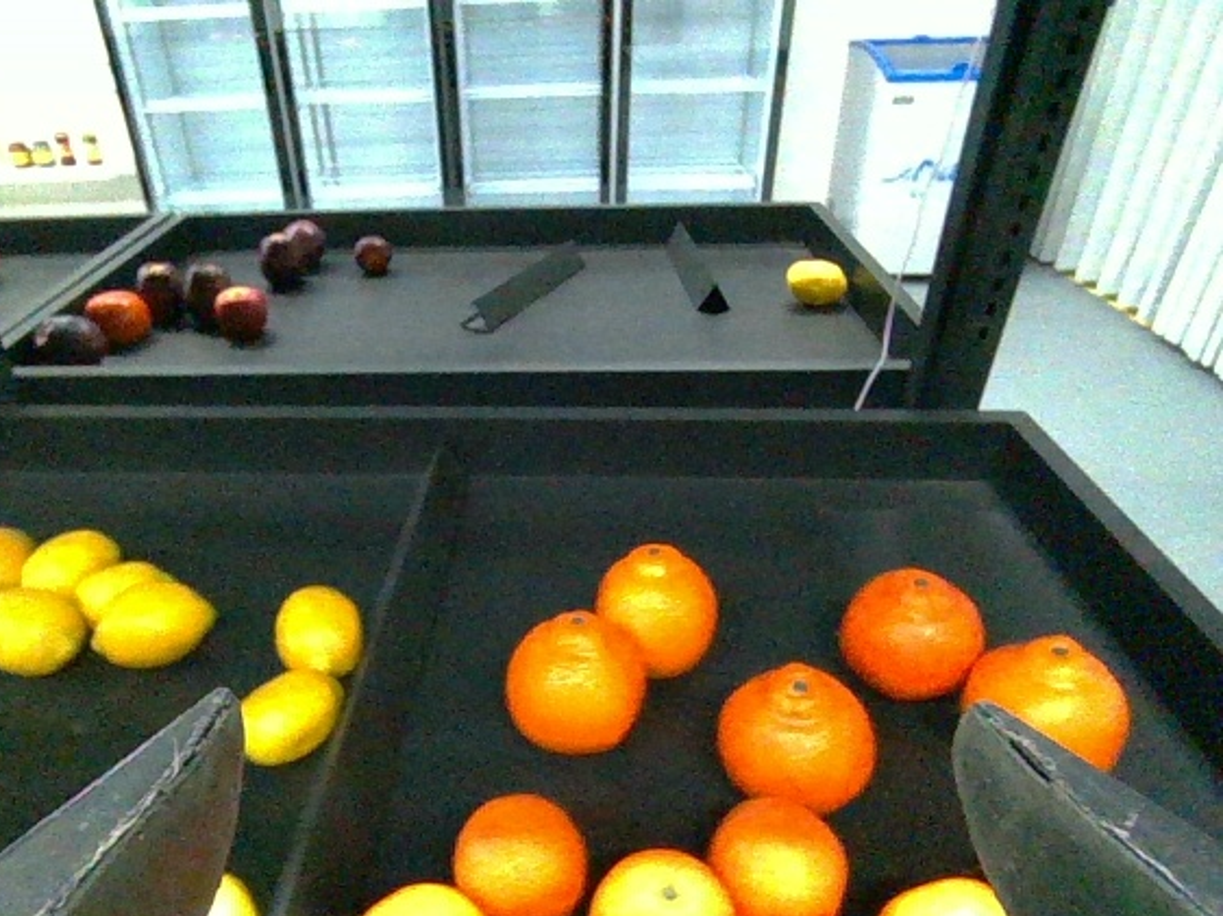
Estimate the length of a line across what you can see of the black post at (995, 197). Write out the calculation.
True span ≈ 7.9 cm
Endpoints: (955, 185), (1040, 212)
Apparent span = sqrt((1040 - 955)^2 + (212 - 185)^2) = 89 px
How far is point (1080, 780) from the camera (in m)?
0.083
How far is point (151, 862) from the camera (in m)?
0.078
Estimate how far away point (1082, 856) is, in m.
0.080
